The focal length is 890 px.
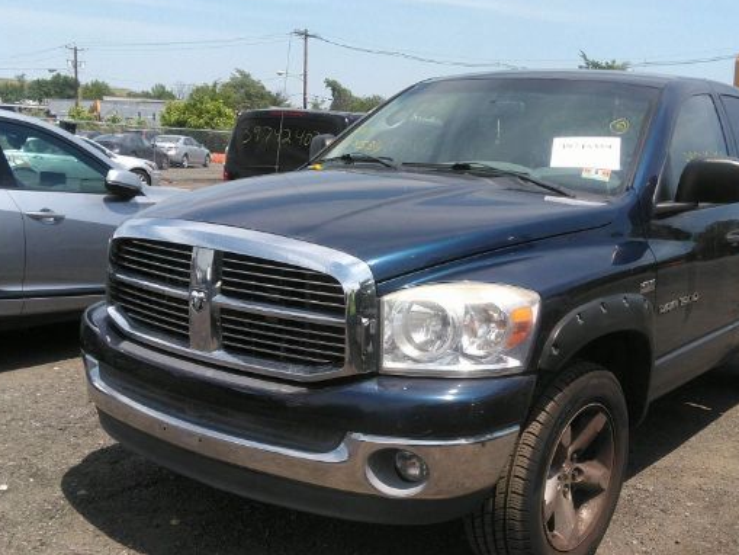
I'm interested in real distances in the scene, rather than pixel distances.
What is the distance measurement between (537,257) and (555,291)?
0.48 ft

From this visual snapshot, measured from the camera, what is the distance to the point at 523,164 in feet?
12.8

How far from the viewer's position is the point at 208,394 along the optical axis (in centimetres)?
303

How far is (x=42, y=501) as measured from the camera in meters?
3.93

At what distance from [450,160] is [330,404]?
1.69 m

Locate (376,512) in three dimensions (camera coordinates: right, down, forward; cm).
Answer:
(2, 75, 281)

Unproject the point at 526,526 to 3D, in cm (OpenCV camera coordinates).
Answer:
(54, 86, 300)

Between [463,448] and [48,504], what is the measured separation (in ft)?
6.92

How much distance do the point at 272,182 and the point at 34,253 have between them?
8.83 feet

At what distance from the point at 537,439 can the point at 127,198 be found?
165 inches

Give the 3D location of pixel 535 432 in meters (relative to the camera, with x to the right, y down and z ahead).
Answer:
(0.57, 0.53, 2.99)

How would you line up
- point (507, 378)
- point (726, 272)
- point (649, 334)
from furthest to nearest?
point (726, 272)
point (649, 334)
point (507, 378)

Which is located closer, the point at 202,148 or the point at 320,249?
the point at 320,249

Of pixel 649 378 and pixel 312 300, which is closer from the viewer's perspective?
pixel 312 300

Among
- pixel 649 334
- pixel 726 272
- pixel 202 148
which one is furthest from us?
pixel 202 148

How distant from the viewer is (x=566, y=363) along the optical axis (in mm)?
3171

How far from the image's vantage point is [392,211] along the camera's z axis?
127 inches

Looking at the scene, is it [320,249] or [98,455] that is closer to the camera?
[320,249]

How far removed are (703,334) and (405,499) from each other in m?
2.15

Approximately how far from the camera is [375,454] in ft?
9.02

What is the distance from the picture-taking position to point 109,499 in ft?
13.0

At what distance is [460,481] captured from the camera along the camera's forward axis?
109 inches

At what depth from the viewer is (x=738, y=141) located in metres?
4.85
